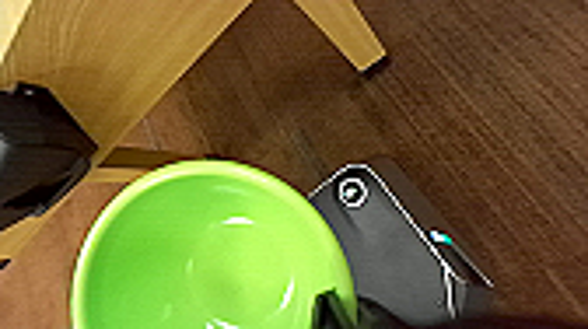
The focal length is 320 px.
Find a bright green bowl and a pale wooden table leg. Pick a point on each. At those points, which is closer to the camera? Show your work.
Bright green bowl: pixel (211, 253), depth ≈ 16.6 cm
Pale wooden table leg: pixel (334, 15), depth ≈ 61.3 cm
Comparison: 16.6 < 61.3
Closer to the camera: bright green bowl
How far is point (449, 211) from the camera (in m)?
0.780
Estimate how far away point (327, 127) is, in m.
0.950
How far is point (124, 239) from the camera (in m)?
0.149
